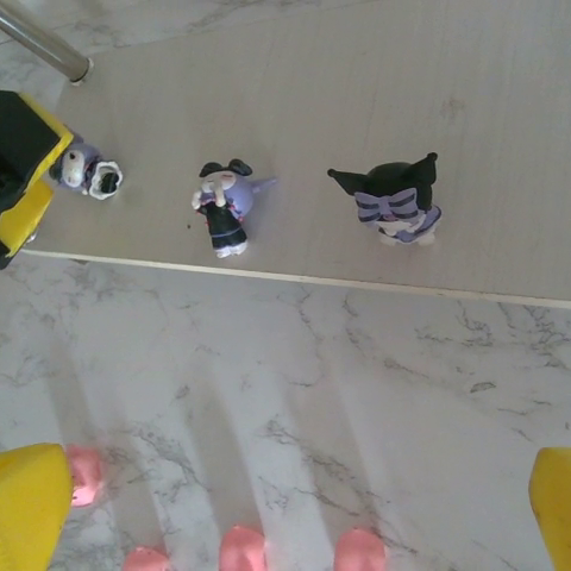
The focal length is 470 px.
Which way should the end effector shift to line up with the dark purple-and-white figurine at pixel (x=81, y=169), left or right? left
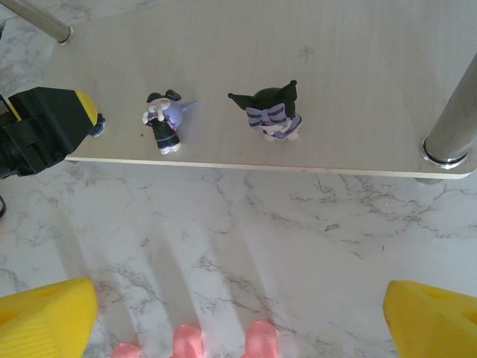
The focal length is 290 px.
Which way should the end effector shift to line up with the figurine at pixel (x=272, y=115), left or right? right
